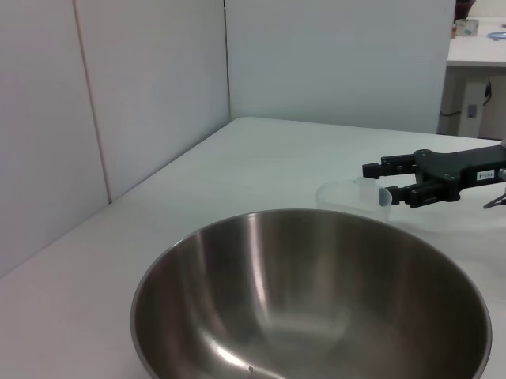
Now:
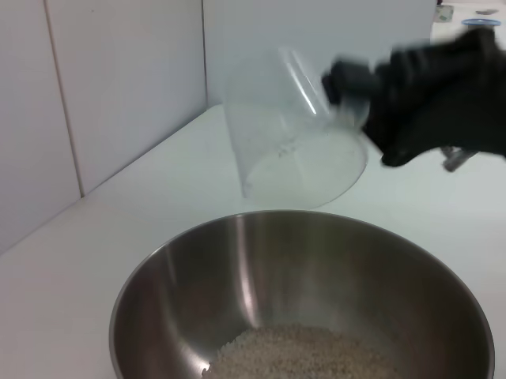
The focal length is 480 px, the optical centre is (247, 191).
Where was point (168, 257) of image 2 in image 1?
[188, 250]
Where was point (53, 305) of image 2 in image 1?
[82, 299]
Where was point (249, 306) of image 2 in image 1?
[263, 301]
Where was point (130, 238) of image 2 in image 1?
[153, 240]
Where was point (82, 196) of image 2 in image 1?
[110, 202]
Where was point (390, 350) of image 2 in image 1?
[395, 341]
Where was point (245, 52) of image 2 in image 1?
[266, 67]
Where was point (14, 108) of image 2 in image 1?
[50, 118]
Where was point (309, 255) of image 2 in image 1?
[319, 252]
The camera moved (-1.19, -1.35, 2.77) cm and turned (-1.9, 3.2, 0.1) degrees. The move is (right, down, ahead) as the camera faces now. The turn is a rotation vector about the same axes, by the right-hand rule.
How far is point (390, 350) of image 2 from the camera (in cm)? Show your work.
Same point in image 1: (395, 341)
Lens distortion: small
Without the rotation = (395, 341) rotated by (1.9, -3.2, -0.1) degrees = (365, 321)
Disparity in y = 321 − 350 = -29 px
Pixels from centre = 321 − 191 = 130 px
Depth = (focal length × move down − pixels from centre × move ahead) / disparity = (480 × (-1.35) − 130 × 2.77) / (-29) = (-648 − 360.1) / (-29) = -1008.1 / (-29) = 34.8 cm
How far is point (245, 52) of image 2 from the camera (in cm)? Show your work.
Same point in image 1: (266, 67)
Lens distortion: small
Without the rotation = (266, 67) rotated by (1.9, -3.2, -0.1) degrees = (239, 50)
Disparity in x = 239 − 245 = -6 px, too small to triangulate
Depth by eye ≈ 87.1 cm
